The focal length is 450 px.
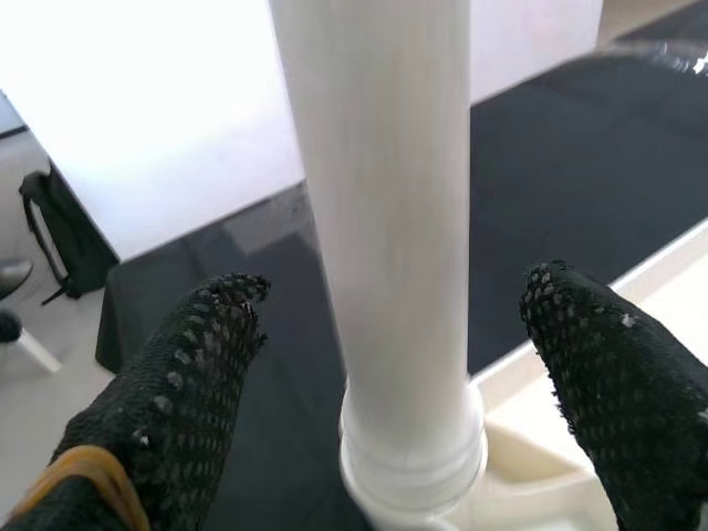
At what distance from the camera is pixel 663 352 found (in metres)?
0.065

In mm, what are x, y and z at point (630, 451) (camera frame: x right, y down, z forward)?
(42, 29, 66)

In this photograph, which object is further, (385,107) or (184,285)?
(184,285)

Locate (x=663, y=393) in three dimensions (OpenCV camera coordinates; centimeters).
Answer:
(4.5, 1.9, 6.3)

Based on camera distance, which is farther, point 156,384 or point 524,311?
point 524,311

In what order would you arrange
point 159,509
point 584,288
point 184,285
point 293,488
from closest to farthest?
point 159,509, point 584,288, point 293,488, point 184,285

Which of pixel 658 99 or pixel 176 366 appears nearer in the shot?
pixel 176 366

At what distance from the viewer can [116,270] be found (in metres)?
0.336

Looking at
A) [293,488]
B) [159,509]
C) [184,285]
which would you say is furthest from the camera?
[184,285]

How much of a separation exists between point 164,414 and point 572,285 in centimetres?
7.4

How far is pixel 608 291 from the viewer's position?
0.081 metres

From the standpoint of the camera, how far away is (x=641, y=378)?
0.067 meters

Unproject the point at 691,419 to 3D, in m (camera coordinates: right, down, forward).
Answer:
(0.046, 0.022, 0.059)

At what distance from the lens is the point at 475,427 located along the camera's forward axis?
0.481 ft

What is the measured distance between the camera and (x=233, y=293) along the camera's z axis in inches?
3.44

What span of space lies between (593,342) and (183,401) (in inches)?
2.70

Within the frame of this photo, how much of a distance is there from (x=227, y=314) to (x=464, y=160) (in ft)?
0.197

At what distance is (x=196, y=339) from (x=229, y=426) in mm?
17

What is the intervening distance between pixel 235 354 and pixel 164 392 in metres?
0.021

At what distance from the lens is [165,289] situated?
1.006 ft

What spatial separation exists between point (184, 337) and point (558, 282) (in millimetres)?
70

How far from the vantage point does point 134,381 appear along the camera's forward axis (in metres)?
0.062

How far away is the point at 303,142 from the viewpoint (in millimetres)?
95
